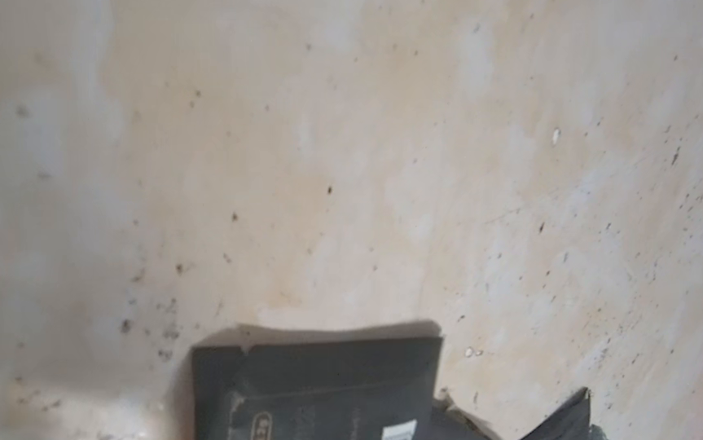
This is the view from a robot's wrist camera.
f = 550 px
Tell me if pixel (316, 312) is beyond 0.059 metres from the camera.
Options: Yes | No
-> Yes
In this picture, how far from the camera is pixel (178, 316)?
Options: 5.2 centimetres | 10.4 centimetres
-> 10.4 centimetres
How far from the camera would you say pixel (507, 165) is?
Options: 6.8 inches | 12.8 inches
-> 6.8 inches
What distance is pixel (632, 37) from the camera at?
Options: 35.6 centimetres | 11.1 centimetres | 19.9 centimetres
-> 19.9 centimetres
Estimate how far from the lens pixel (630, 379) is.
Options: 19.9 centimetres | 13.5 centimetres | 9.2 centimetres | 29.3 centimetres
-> 29.3 centimetres
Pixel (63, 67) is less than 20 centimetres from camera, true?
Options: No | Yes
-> Yes
